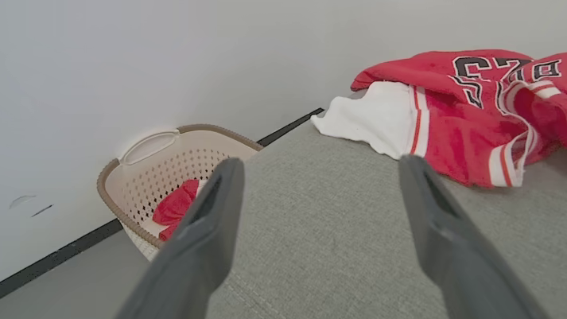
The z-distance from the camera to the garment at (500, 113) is 32.7 cm.
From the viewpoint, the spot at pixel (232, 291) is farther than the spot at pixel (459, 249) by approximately 19.6 cm.
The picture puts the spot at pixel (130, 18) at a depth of 68.7 cm.
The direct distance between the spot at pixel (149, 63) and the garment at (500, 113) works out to 62.7 cm.
